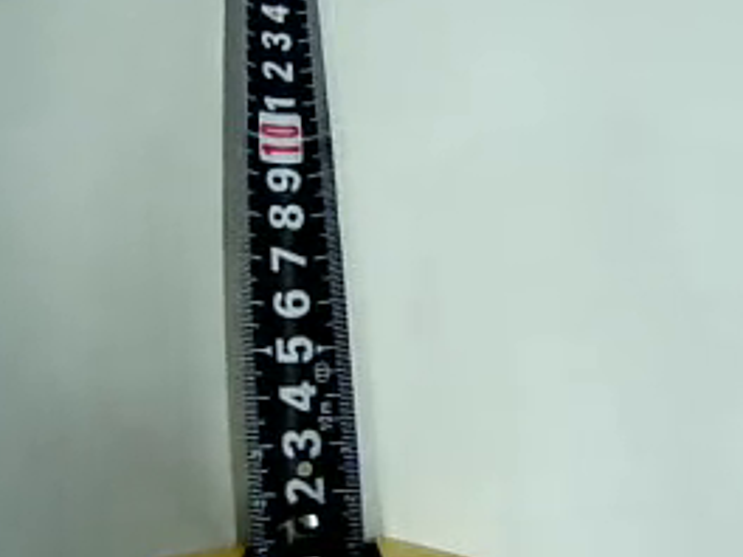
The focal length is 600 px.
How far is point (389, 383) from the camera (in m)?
0.135
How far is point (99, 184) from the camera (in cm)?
15.1
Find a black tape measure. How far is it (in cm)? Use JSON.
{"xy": [299, 426], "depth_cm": 12.1}
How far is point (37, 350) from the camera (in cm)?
14.1
